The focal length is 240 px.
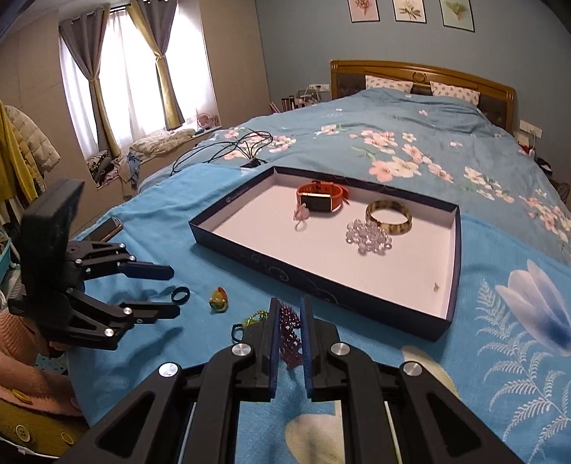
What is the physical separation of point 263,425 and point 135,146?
2.439m

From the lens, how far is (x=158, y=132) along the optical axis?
6.957ft

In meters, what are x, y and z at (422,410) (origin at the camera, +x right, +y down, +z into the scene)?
(0.036, 0.045, 0.040)

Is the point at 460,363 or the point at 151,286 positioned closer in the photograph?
the point at 460,363

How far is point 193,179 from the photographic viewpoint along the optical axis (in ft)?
1.570

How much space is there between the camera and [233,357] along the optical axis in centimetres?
6.7

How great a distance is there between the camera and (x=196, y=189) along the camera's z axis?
0.436m

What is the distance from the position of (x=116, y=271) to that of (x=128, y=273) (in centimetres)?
1.5

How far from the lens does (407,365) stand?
5.8 cm

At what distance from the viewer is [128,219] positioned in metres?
0.380

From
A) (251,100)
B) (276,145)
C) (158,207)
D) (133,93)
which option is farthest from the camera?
(251,100)

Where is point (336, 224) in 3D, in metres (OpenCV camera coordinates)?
(0.063, -0.010, 0.288)

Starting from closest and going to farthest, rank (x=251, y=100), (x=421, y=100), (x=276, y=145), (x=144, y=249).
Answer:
(x=144, y=249), (x=276, y=145), (x=421, y=100), (x=251, y=100)

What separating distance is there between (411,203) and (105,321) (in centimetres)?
36.3

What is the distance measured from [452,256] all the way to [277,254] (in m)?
0.200

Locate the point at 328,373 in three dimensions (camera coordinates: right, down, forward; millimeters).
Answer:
(14, 45, 65)

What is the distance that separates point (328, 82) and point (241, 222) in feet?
8.158

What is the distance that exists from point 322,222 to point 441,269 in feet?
0.510

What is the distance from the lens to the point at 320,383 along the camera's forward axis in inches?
2.37

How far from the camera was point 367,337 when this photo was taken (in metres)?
0.166

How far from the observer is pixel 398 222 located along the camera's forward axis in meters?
0.277

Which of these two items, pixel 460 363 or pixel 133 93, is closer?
pixel 460 363

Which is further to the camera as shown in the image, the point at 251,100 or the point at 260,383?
the point at 251,100
